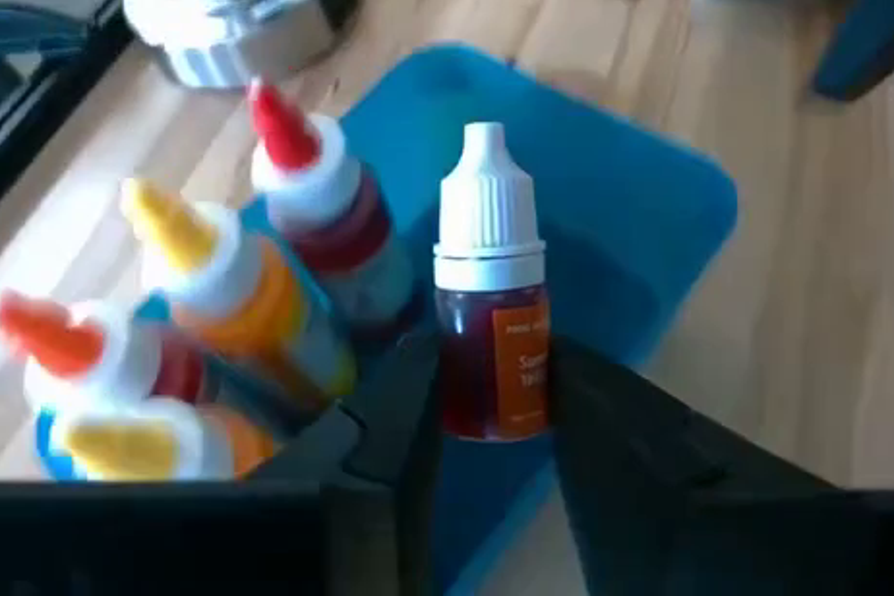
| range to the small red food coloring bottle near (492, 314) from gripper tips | 1.7 centimetres |
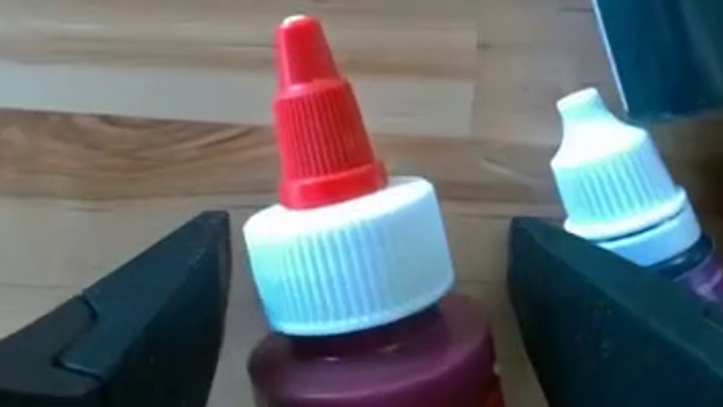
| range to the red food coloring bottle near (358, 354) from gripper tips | 2.4 centimetres |
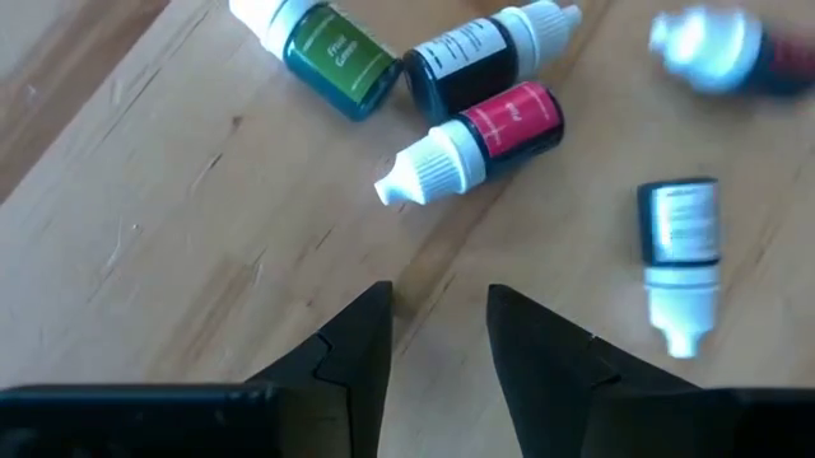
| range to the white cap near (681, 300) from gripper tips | 6.7 centimetres |
